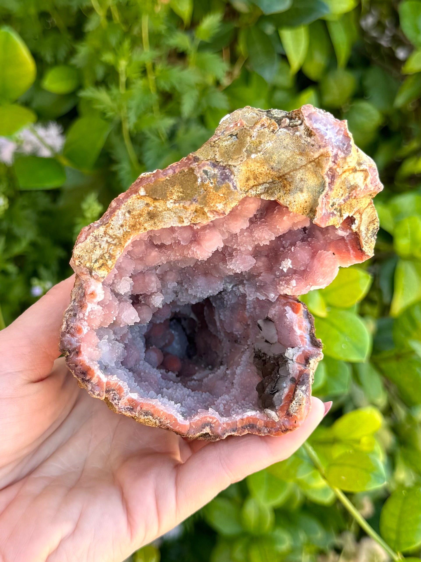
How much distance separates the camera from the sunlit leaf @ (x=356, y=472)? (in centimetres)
Approximately 35.0 centimetres.

